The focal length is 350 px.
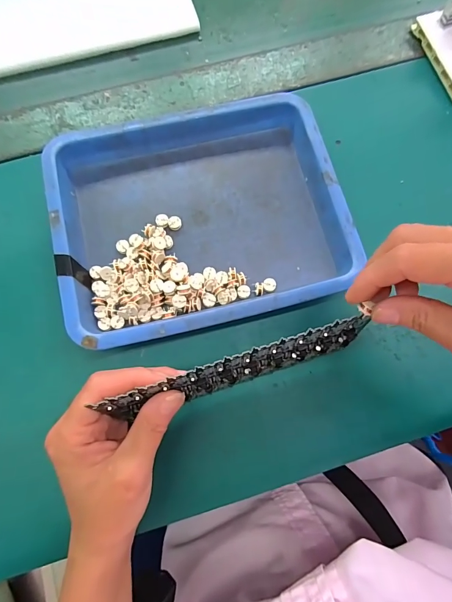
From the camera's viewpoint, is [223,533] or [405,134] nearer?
[405,134]

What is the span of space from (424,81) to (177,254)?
0.281m

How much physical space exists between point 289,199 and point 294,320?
101 mm

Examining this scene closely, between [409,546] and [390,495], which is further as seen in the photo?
[390,495]

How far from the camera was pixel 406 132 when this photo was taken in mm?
317

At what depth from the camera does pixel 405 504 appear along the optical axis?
34.0 centimetres

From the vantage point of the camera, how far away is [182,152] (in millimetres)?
305

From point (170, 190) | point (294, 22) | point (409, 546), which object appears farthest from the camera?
point (294, 22)

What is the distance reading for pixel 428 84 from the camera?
1.067 ft

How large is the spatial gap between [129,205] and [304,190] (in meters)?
0.144

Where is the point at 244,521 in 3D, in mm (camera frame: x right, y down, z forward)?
(19, 221, 354)

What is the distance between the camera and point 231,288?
267 mm

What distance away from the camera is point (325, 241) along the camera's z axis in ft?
0.927

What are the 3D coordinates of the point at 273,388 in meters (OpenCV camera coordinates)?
(0.035, 0.064, 0.259)

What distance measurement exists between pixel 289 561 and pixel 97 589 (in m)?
0.174

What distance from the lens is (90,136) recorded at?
0.917 ft

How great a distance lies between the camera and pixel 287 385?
0.261 meters

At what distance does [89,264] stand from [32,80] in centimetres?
20.5

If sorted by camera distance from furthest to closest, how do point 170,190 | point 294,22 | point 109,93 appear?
point 294,22, point 109,93, point 170,190

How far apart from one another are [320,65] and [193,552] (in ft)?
1.600

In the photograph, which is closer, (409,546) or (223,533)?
(409,546)

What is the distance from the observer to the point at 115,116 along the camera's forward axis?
1.028 feet

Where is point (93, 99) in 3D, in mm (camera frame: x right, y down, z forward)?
(-119, -181, 318)
